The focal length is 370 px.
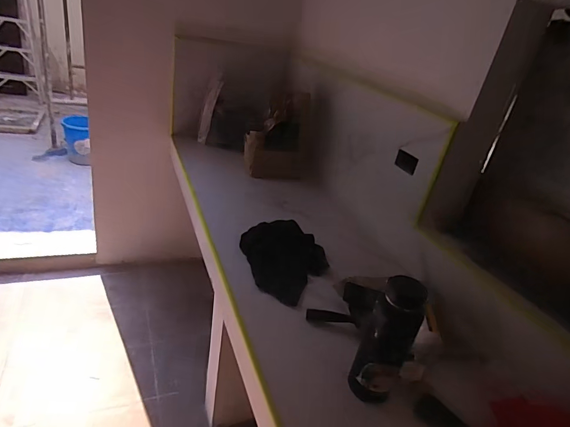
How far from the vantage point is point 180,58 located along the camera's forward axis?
2.116 m

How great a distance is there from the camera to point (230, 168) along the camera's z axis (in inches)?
74.41

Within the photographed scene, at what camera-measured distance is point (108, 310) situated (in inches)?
87.00

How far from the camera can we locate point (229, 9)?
2008mm

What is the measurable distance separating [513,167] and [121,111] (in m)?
2.065

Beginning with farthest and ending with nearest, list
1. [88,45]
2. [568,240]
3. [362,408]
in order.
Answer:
[88,45] > [568,240] > [362,408]

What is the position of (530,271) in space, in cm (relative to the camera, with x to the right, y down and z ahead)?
(75.4, 17.7, 114.6)

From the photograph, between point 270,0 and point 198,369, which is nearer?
point 198,369

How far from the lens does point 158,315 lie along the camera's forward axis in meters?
2.133

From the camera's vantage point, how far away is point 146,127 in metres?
2.353

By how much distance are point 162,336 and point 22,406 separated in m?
0.632

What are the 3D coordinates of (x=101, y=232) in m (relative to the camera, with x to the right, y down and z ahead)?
(-1.201, 0.125, 2.437)

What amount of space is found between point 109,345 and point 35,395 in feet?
1.266

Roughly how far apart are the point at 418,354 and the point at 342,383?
0.688 feet

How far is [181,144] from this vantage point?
207.6cm

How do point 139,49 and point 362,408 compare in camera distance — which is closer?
point 362,408

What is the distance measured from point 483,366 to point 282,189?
1.076m

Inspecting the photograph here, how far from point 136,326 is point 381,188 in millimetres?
1554

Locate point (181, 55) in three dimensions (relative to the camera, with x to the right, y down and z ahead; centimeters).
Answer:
(-58.5, -89.8, 210.9)

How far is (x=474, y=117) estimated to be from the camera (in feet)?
3.930

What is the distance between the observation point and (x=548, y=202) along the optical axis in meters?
1.119

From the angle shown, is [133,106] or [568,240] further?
[133,106]

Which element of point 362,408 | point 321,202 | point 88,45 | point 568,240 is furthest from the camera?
point 88,45
